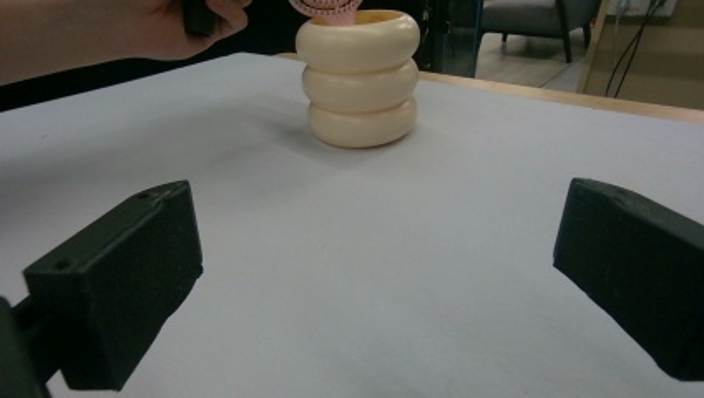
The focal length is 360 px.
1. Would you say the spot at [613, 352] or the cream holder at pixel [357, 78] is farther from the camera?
the cream holder at pixel [357, 78]
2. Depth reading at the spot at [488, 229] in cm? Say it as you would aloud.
twenty-two centimetres
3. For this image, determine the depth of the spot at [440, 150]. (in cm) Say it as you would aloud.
thirty-one centimetres
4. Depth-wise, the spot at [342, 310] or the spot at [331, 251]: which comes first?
the spot at [342, 310]
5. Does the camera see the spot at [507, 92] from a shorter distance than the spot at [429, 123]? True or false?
false
